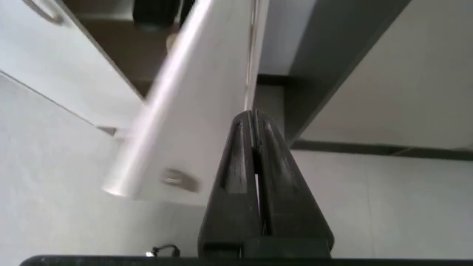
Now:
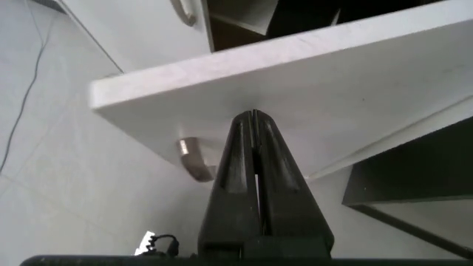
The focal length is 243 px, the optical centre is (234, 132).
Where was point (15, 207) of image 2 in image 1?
out of view
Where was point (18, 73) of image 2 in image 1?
out of view
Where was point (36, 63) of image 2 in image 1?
out of view
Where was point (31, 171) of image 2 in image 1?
out of view
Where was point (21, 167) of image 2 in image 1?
out of view
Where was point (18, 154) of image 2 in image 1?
out of view
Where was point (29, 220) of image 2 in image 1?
out of view
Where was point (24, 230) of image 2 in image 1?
out of view
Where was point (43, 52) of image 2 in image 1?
out of view
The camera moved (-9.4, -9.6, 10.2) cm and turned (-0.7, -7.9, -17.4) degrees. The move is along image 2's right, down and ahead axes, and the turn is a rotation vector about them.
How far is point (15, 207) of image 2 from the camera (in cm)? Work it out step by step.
Match in image 1: out of view, so can't triangulate
Depth by eye ≈ 92.6 cm
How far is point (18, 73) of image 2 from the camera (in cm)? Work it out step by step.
Match in image 1: out of view, so can't triangulate
Depth by eye ≈ 111.0 cm
